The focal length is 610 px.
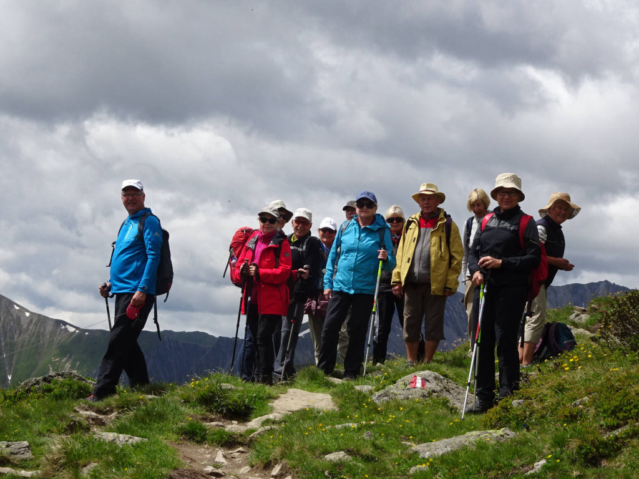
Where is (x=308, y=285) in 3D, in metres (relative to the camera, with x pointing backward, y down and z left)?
(-12.22, 0.93, 0.22)

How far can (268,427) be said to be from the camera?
8.60 meters

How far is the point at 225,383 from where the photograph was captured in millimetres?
10469

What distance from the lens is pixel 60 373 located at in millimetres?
11867

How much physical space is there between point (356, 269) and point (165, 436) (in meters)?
4.60

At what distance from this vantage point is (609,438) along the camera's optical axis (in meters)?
6.51

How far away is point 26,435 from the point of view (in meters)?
8.20

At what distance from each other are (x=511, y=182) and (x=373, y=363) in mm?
5636

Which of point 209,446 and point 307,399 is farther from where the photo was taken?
point 307,399

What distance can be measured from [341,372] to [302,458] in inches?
205

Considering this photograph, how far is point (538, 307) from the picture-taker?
11320 mm

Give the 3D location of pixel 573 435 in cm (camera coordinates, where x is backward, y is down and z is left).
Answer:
(-664, 215, -279)

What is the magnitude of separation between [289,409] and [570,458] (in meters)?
4.43

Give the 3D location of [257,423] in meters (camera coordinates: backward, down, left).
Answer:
(-8.95, 2.72, 0.92)

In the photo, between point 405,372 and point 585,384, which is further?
point 405,372

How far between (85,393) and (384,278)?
20.2 ft

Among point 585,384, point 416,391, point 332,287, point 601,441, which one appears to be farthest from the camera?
point 332,287

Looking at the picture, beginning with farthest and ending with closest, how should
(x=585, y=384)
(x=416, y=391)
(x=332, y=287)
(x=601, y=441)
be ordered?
(x=332, y=287) > (x=416, y=391) > (x=585, y=384) > (x=601, y=441)

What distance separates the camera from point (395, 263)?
11602mm

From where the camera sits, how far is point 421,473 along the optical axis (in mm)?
6539

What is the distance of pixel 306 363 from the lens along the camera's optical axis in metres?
13.4

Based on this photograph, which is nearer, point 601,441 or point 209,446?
point 601,441

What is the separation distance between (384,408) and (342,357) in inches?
200
